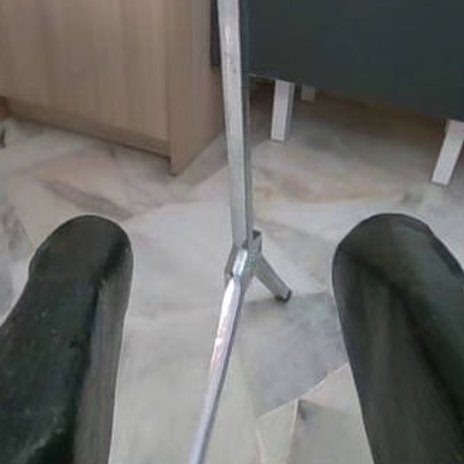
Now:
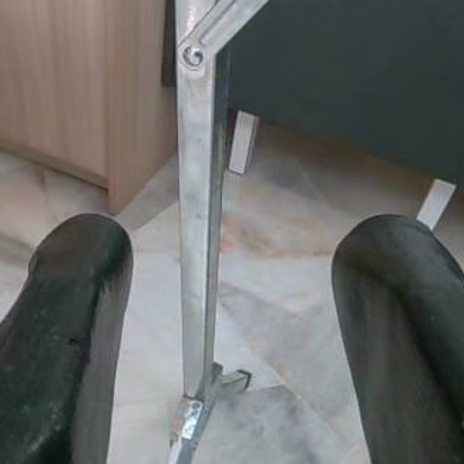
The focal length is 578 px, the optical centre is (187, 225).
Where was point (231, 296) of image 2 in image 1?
[278, 231]
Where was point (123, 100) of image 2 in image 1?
[180, 74]
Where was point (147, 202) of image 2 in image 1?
[202, 166]
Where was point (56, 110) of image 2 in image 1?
[126, 88]
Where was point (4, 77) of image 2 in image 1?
[84, 66]
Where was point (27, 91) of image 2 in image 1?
[102, 76]
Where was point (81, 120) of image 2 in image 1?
[147, 94]
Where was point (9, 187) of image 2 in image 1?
[88, 159]
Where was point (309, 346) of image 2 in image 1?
hidden
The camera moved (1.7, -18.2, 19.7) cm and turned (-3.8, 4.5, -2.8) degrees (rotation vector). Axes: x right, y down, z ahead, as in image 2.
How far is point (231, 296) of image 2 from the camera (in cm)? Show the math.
Same point in image 1: (278, 231)
Lens distortion: small
Corrected for the turn = (278, 231) rotated by (3.8, -4.5, 2.8) degrees = (233, 196)
Shift in y = 196 - 296 = -100 px
Pixels from centre = 196 - 225 = -29 px
Depth = (focal length * move down - pixels from centre * move ahead) / shift = (578 * (-18.2) - (-29) * 19.7) / (-100) = (-10519.6 - (-571.3)) / (-100) = -9948.3 / (-100) = 99.5 cm
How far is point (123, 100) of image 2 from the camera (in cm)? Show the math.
Same point in image 1: (180, 74)
Lens distortion: small
Corrected for the turn = (180, 74) rotated by (3.8, -4.5, 2.8) degrees = (142, 30)
Shift in y = 30 - 100 = -70 px
Pixels from centre = 30 - 225 = -195 px
Depth = (focal length * move down - pixels from centre * move ahead) / shift = (578 * (-18.2) - (-195) * 19.7) / (-70) = (-10519.6 - (-3841.5)) / (-70) = -6678.1 / (-70) = 95.4 cm
